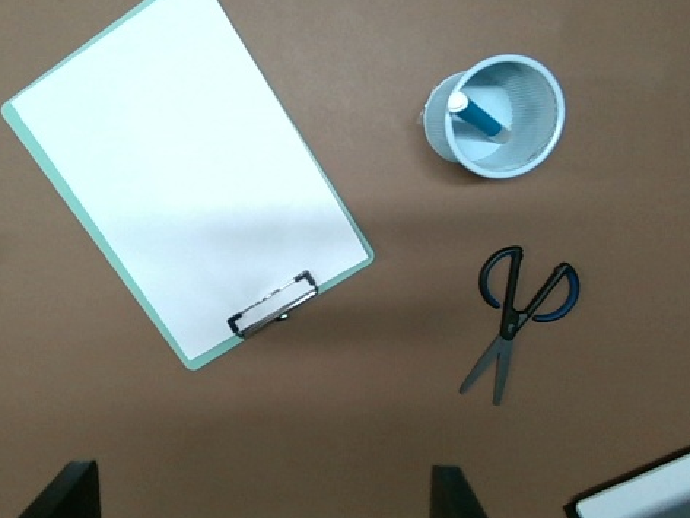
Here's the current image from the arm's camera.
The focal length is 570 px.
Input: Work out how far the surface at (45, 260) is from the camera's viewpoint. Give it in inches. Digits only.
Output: 21.1
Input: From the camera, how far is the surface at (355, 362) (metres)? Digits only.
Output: 0.570
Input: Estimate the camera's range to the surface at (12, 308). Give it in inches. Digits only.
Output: 21.4
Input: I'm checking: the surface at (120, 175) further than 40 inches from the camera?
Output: No
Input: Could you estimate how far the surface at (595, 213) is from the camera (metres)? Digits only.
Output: 0.550
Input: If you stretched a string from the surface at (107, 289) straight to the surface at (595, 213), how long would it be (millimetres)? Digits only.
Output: 478
